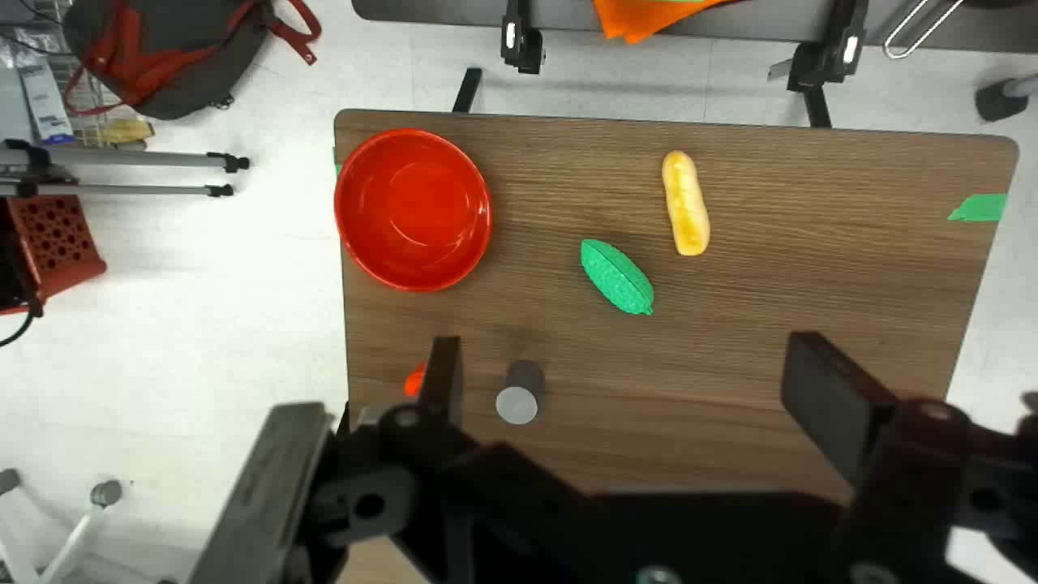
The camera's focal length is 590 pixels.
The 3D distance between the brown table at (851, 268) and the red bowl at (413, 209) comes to 44 centimetres.
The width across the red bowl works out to 16 centimetres.
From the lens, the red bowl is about 63 centimetres away.
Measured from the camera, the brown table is 57 centimetres away.
